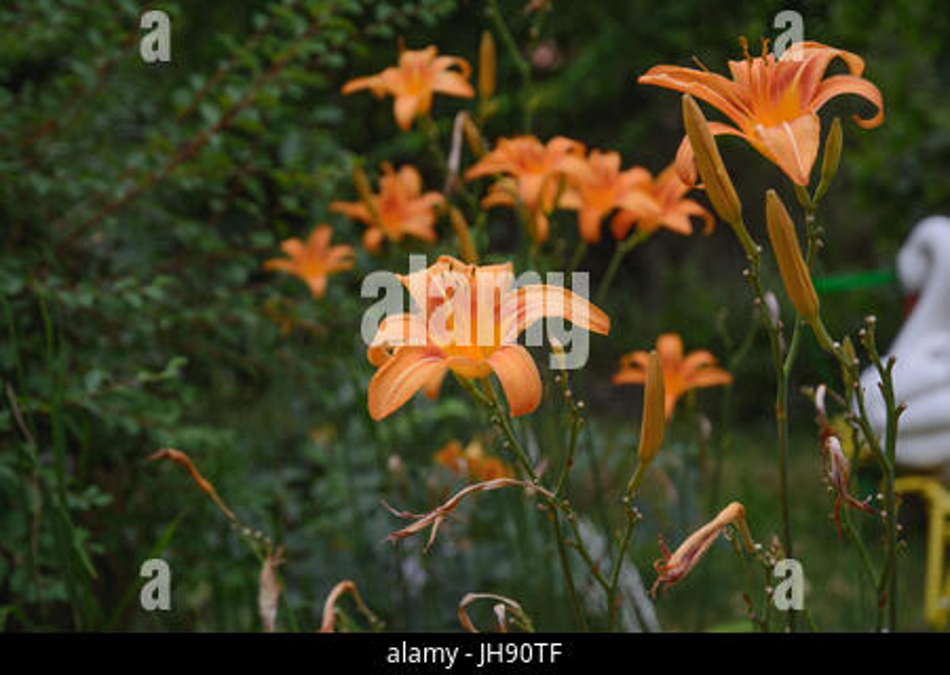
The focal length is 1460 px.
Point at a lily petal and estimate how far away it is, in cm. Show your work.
Location: (402, 378)
Opposite edges: (370, 408), (438, 349)
Size in the image = sqrt((438 - 370)^2 + (408 - 349)^2) = 90 px
Real size: about 4.3 cm
Distance = focal length * real size / size in the image = 1460 * 4.3 / 90 = 69.8 cm
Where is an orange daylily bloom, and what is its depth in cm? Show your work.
Location: (773, 102)
Opposite edges: (640, 83), (881, 98)
Size in the image = sqrt((881 - 640)^2 + (98 - 83)^2) = 241 px
Real size: about 11.8 cm
Distance = focal length * real size / size in the image = 1460 * 11.8 / 241 = 71.5 cm
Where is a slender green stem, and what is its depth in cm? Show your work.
Location: (777, 384)
Opposite edges: (739, 220), (794, 625)
Size in the image = sqrt((794 - 739)^2 + (625 - 220)^2) = 409 px
Real size: about 21.2 cm
Distance = focal length * real size / size in the image = 1460 * 21.2 / 409 = 75.7 cm
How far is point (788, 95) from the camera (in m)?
0.716
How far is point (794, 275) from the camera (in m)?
0.678
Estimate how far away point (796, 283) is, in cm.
67.9
